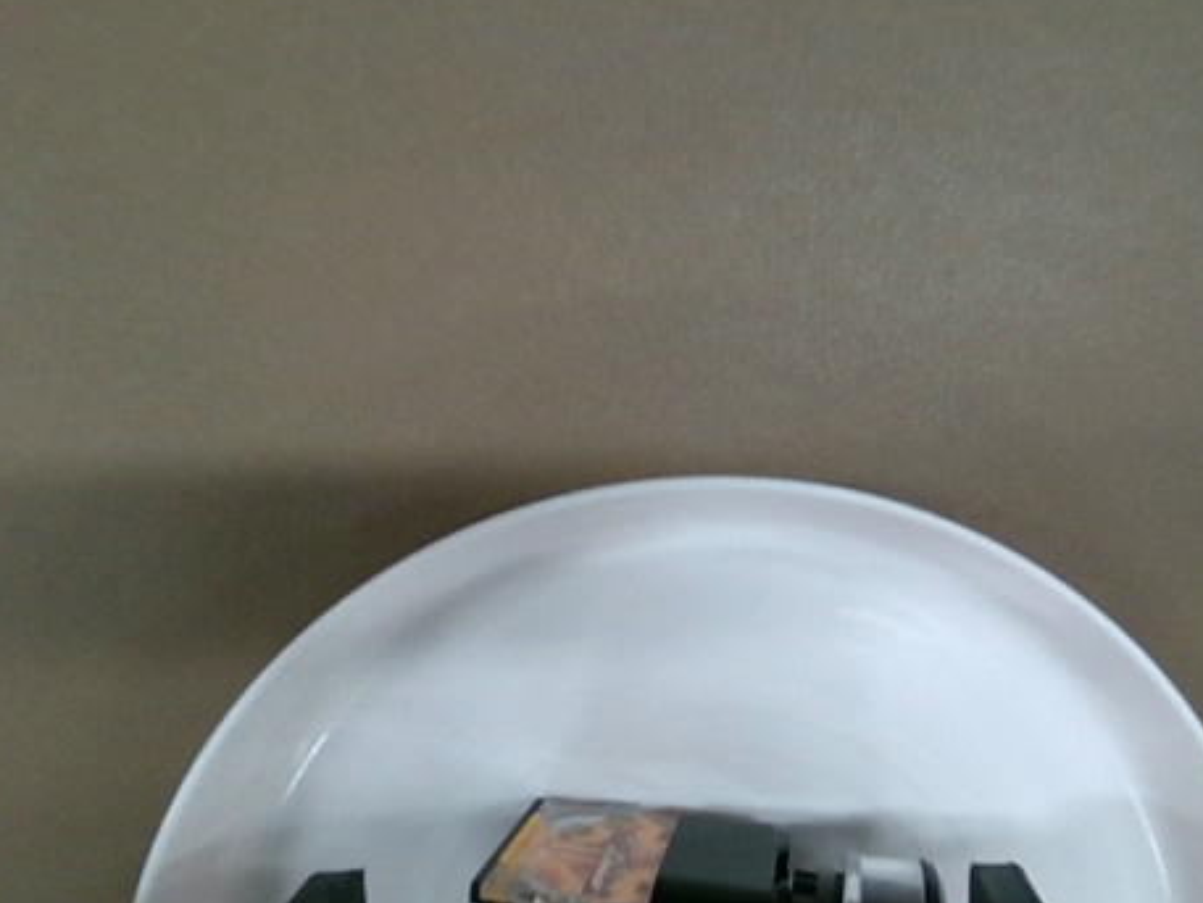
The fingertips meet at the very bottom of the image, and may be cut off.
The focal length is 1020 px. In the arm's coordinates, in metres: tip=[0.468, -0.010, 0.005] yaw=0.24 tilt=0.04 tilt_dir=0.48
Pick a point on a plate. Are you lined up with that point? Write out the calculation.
Plate: pixel (825, 662)
Spot straight below the gripper: (667, 885)
Error right in the picture ≈ 0.026 m
Error up in the picture ≈ 0.036 m
Picture right, in the arm's axes = (cos(yaw), sin(yaw)) = (cos(0.24), sin(0.24)) = (0.971, 0.238)
Picture up, in the arm's axes = (-sin(yaw), cos(yaw)) = (-0.238, 0.971)
Move = error right × picture right + error up × picture up = 0.026 × (0.971, 0.238) + 0.036 × (-0.238, 0.971) = (0.017, 0.041) m
Target = tip + move = (0.468, -0.010) + (0.017, 0.041) = (0.485, 0.031) m
Length of the move = √(0.017² + 0.041²) = 0.044 m
Lined up (within 0.02 m)? 0.044 ≥ 0.02, so no
